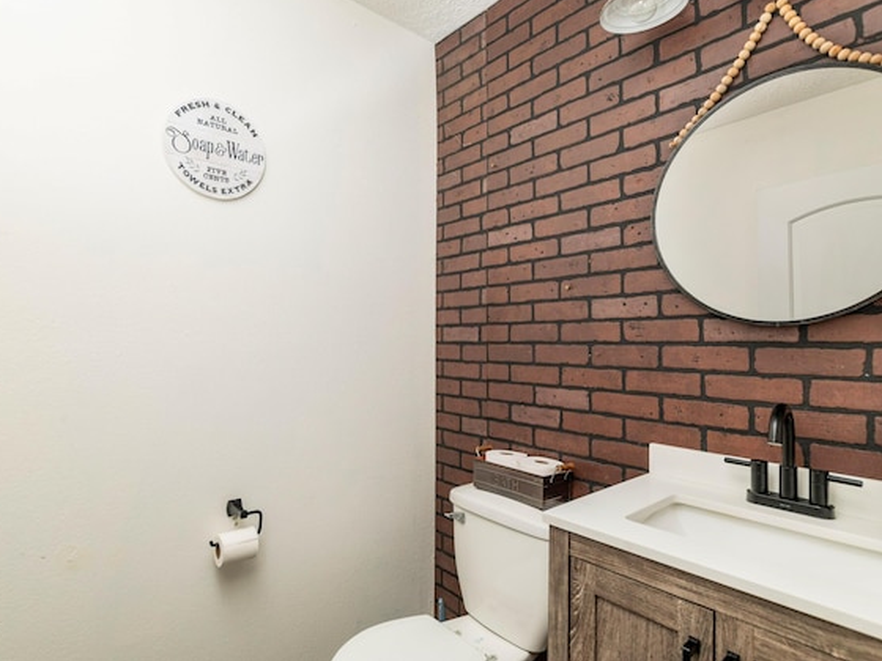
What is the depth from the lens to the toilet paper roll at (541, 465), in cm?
154.7
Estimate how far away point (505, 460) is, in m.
1.655
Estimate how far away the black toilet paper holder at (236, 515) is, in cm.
151.3
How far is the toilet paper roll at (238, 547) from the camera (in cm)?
145.4
